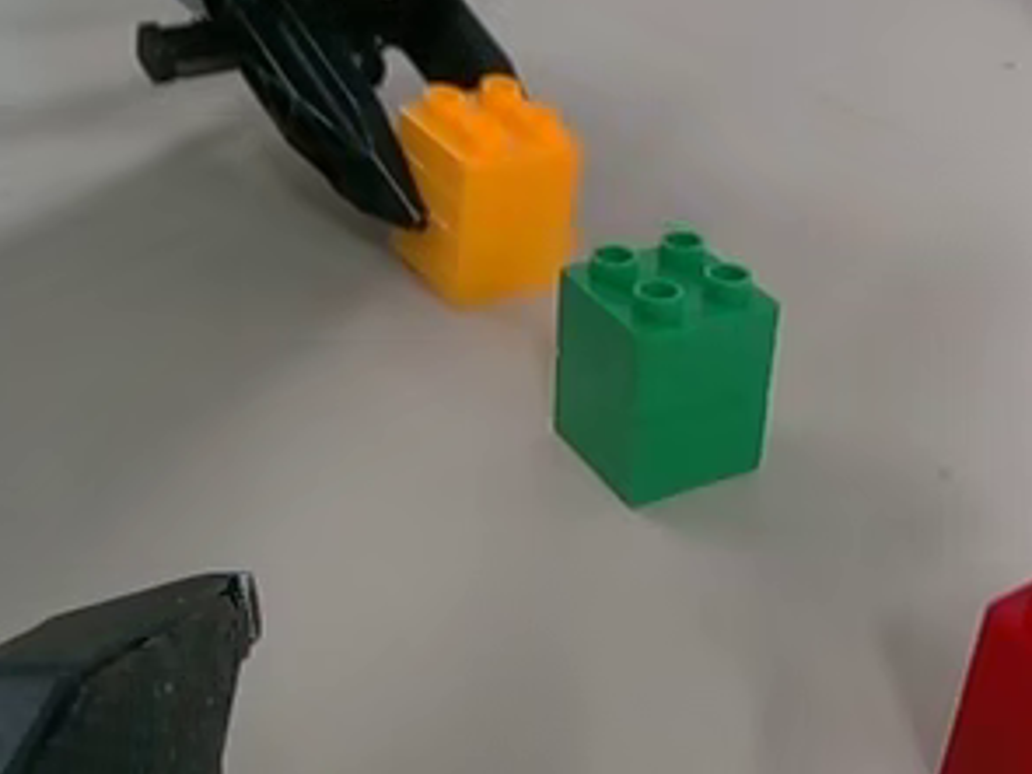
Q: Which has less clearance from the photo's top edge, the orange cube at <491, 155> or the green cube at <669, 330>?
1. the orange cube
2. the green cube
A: 1.
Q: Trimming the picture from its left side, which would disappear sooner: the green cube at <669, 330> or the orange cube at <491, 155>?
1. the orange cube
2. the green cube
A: 1.
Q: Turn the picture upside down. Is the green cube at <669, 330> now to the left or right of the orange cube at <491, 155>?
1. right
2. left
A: 2.
